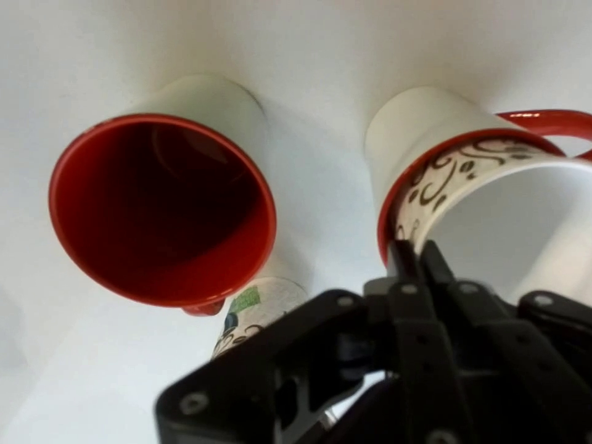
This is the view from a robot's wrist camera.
Input: what depth is the mug at (423, 127) at
Use centimeters. Roughly is fine. Spell it out.
Output: Twenty centimetres.
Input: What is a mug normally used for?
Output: A mug is normally used for drinking hot drinks such as coffee or tea.
Input: Distance of the point at (529, 216) from camera < 30 centimetres? Answer yes or no.
Output: Yes.
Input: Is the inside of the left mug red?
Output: Yes, the inside of the left mug is red.
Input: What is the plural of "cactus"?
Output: Cacti or cactuses
Input: The spot at pixel (94, 388) vs the spot at pixel (320, 134), which is nearer the lens?
Output: The spot at pixel (320, 134).
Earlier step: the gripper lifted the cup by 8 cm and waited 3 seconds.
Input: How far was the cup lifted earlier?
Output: The cup was lifted by 8 cm.
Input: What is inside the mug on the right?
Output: A white cup with a dark swirly pattern is inside the mug on the right.
